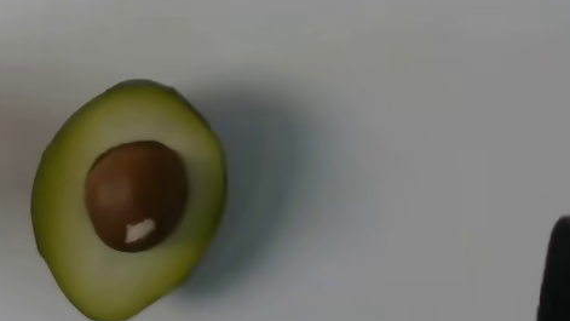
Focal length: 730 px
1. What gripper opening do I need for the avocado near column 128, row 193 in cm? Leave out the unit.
7.3
